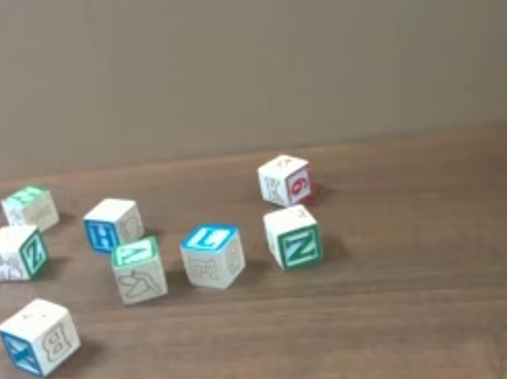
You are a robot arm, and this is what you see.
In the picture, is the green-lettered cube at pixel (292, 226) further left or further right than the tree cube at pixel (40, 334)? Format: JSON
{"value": "right"}
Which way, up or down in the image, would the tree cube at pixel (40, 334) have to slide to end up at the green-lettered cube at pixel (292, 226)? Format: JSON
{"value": "up"}
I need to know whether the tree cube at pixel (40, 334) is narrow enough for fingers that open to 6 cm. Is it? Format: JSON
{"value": true}
